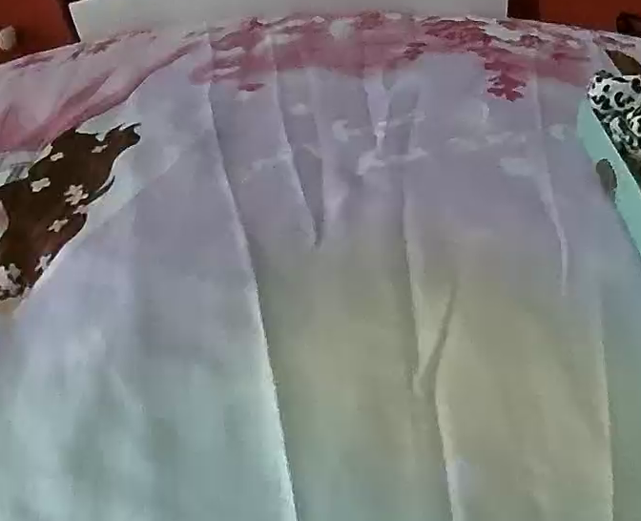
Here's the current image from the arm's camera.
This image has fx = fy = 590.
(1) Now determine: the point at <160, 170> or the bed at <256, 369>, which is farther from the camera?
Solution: Of the point at <160, 170> and the bed at <256, 369>, the camera is farther from the point at <160, 170>.
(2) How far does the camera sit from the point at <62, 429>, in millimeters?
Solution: The z-distance from the camera to the point at <62, 429> is 202 mm.
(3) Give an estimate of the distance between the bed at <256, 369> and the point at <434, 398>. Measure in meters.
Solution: In the real scene, the bed at <256, 369> and the point at <434, 398> are separated by 0.067 m, point to point.
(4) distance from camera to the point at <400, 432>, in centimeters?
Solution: The camera is separated from the point at <400, 432> by 19.5 cm.
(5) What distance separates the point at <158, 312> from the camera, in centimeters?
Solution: Along the camera's viewing axis, the point at <158, 312> is 24.0 cm out.
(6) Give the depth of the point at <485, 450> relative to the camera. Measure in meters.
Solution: In this image, the depth of the point at <485, 450> is roughly 0.189 m.
